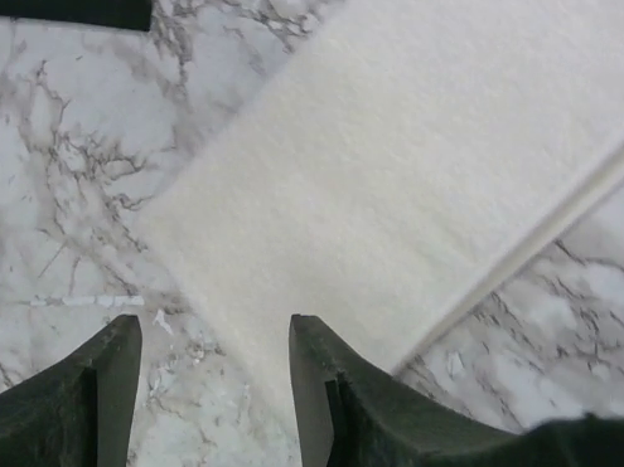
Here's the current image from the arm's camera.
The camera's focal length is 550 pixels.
How far is the point at x=363, y=371 from the point at x=347, y=84?
A) 6 centimeters
B) 22 centimeters
C) 11 centimeters
D) 42 centimeters
Answer: B) 22 centimeters
Depth to the point at x=363, y=371, please.
A) 17 centimeters
B) 10 centimeters
Answer: B) 10 centimeters
depth from camera for the point at x=422, y=202
A) 14 centimeters
B) 26 centimeters
C) 52 centimeters
D) 101 centimeters
Answer: B) 26 centimeters
How far away from the viewer does the point at x=347, y=84 sit?
A) 7 centimeters
B) 29 centimeters
C) 3 centimeters
D) 14 centimeters
Answer: B) 29 centimeters
Depth check: which is nearer the camera, the point at x=187, y=422 or the point at x=130, y=164?
A) the point at x=187, y=422
B) the point at x=130, y=164
Answer: A) the point at x=187, y=422
distance from camera to the point at x=426, y=131?
A) 27 centimeters
B) 48 centimeters
Answer: A) 27 centimeters
How far are the point at x=319, y=27 and the point at x=422, y=202 from each other?
A) 14 centimeters
B) 8 centimeters
Answer: A) 14 centimeters
What's the z-distance of the point at x=319, y=27 from the camera?
A) 7 centimeters
B) 33 centimeters
C) 12 centimeters
D) 20 centimeters
Answer: B) 33 centimeters
